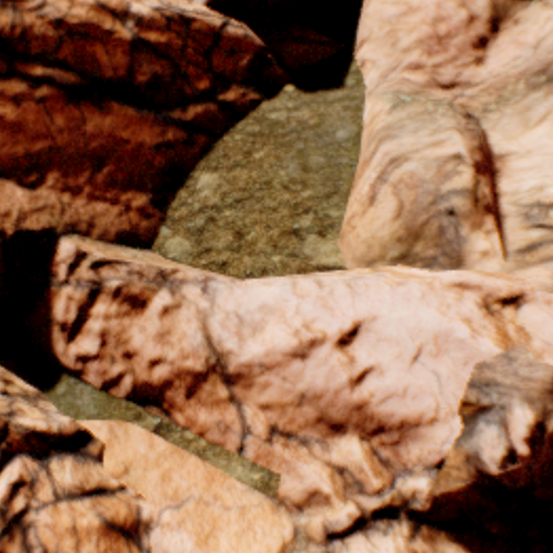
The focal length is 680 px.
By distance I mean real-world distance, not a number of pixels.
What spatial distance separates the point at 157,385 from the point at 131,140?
7.59 m

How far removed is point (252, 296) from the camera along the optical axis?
1762cm

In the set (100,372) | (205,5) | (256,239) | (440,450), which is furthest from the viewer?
(205,5)

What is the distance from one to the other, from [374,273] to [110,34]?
10.9 metres

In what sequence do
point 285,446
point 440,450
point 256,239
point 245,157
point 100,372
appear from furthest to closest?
point 245,157 > point 256,239 > point 100,372 > point 285,446 > point 440,450

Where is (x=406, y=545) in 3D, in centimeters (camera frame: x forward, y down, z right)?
(1441, 542, 249)

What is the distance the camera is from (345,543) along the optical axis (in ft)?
47.7

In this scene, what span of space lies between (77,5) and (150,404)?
12.2 metres

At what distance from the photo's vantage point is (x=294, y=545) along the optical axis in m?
14.8

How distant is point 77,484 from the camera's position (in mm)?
14636

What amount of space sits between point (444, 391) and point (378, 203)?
18.4ft

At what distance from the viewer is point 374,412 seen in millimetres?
15219

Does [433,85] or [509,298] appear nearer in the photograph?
[509,298]

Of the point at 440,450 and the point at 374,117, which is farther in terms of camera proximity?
the point at 374,117

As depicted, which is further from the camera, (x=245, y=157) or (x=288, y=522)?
(x=245, y=157)

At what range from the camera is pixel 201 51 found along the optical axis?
2147 centimetres

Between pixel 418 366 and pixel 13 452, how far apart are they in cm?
881

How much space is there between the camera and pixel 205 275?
18.0 m

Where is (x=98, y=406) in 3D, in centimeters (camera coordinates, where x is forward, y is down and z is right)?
(1712, 334, -469)

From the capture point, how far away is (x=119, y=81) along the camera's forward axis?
19.9 meters

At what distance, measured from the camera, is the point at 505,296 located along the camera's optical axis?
1533 cm

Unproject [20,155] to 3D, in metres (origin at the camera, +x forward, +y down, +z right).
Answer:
(18.03, -3.41, -7.26)

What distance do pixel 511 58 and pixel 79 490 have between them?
17.5m
